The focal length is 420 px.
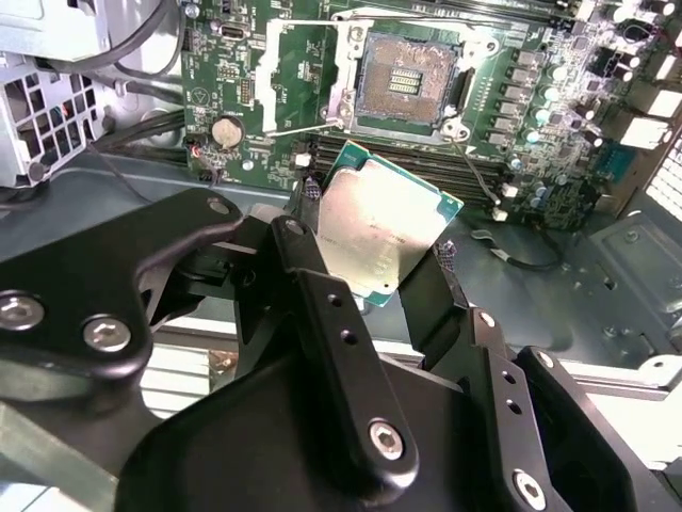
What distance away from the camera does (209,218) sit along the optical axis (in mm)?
102

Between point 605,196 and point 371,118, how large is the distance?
170 mm

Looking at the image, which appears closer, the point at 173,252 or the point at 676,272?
the point at 173,252

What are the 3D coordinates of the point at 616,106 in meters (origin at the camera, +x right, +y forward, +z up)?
(0.181, 0.273, 0.096)

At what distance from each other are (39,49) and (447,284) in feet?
0.67

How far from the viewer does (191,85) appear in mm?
276

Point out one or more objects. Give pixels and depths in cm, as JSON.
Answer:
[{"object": "green circuit board", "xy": [240, 101], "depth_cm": 28.1}, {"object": "cpu", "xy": [386, 226], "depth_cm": 14.7}]

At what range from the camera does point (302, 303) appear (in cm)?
8.7

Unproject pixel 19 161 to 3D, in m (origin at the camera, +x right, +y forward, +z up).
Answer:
(-0.172, 0.224, 0.049)

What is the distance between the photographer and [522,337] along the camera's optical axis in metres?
0.24

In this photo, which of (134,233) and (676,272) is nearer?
(134,233)

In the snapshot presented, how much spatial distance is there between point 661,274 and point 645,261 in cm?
1.3

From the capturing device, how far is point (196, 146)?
28.7 centimetres

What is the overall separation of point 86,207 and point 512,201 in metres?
0.30

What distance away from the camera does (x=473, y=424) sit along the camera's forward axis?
8.5cm

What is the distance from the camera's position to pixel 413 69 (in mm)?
263

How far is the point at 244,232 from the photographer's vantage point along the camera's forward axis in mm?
120

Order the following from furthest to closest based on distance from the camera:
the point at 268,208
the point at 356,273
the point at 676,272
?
the point at 676,272, the point at 356,273, the point at 268,208
